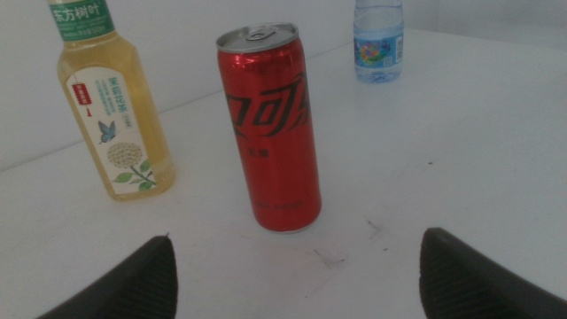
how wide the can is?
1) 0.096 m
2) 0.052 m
2
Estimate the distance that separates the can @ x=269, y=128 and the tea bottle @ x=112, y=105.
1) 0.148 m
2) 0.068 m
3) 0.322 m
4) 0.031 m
1
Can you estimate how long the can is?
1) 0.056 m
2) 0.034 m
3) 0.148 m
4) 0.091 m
3
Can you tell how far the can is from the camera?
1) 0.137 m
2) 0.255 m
2
